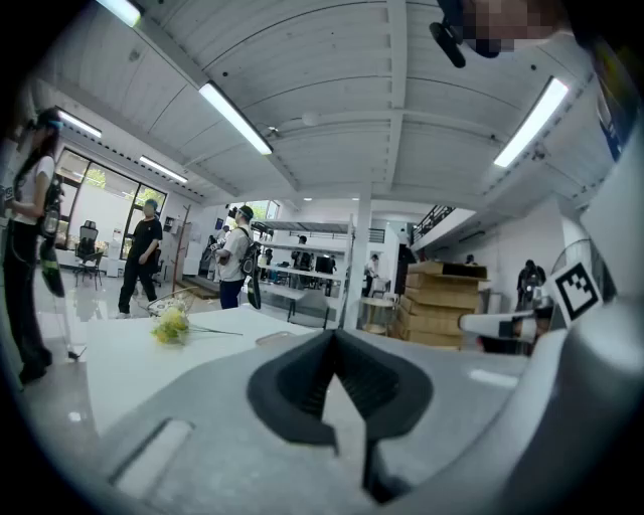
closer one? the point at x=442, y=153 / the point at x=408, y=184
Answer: point at x=442, y=153
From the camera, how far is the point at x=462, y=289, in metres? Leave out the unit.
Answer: 1.46
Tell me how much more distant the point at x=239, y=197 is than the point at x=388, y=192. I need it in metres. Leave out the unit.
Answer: 1.02
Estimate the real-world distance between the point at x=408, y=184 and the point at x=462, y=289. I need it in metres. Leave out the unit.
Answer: 2.11
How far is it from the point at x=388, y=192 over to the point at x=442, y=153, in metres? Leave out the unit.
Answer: 1.16
